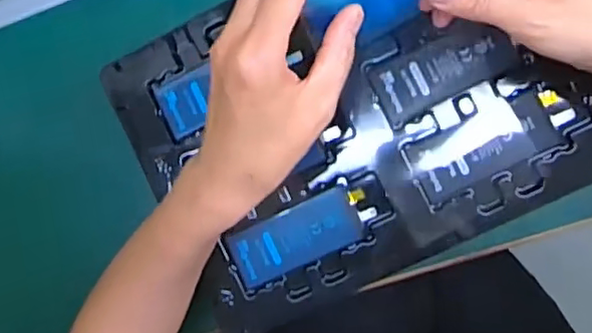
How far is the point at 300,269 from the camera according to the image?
0.46 metres

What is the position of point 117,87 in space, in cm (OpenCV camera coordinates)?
(-13.2, -5.8, 46.2)

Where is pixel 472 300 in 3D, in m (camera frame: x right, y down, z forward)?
(0.182, 0.139, 0.646)

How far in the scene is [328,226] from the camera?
447mm

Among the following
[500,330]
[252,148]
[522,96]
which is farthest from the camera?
[500,330]

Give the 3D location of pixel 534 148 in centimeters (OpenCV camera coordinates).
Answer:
(16.3, -1.2, 42.6)

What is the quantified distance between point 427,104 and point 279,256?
0.500 ft

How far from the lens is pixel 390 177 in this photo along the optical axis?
0.44 meters

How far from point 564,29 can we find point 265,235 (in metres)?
0.24

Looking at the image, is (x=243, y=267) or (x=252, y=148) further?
(x=243, y=267)

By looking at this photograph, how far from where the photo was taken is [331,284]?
44.8 cm

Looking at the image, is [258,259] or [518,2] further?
[258,259]

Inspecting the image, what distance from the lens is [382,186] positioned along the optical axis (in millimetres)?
443

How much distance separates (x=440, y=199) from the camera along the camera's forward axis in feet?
1.43

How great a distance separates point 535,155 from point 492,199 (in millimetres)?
42

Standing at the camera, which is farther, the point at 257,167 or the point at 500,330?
the point at 500,330

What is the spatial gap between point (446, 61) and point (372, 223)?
125mm

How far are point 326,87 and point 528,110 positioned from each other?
6.92 inches

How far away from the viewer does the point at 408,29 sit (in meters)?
0.44

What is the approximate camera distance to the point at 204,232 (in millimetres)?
354

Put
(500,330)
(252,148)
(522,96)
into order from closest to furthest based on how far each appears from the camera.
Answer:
1. (252,148)
2. (522,96)
3. (500,330)

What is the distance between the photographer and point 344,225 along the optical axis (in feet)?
1.46
